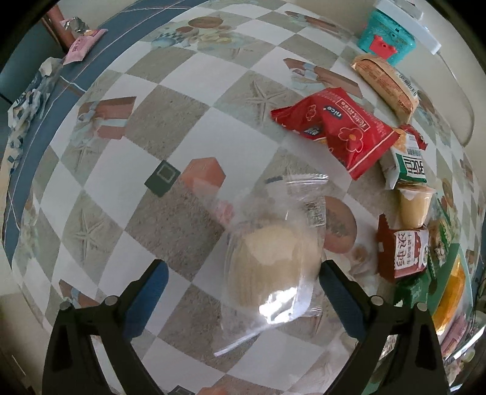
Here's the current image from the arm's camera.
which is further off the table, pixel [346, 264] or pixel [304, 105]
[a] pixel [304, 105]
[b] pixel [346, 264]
a
